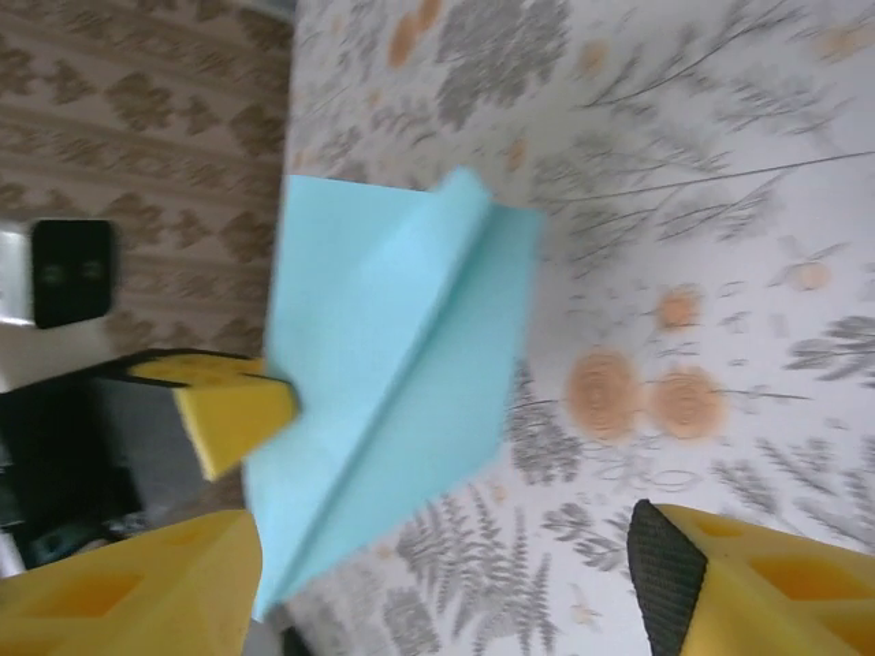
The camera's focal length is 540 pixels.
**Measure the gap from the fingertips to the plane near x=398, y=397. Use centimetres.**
I'd put it at 9.6cm.

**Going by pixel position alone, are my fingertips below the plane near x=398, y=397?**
Yes.

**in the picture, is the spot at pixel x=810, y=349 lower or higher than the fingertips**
The spot at pixel x=810, y=349 is higher in the picture.

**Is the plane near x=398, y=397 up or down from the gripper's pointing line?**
Shift down.

